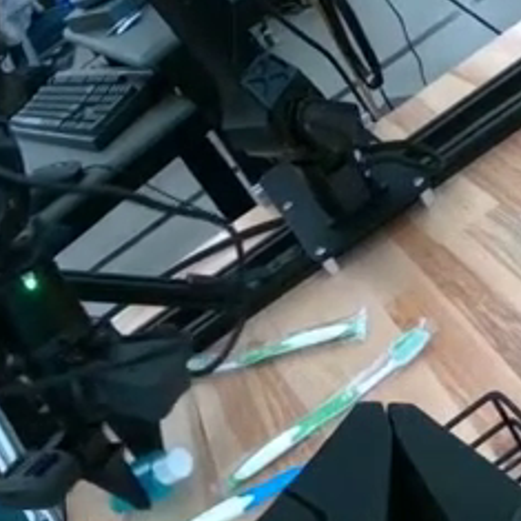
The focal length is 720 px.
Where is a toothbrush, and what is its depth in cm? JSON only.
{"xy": [413, 340], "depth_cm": 53.4}
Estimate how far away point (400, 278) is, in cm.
60.2
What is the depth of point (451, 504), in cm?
7.3
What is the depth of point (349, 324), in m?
0.584
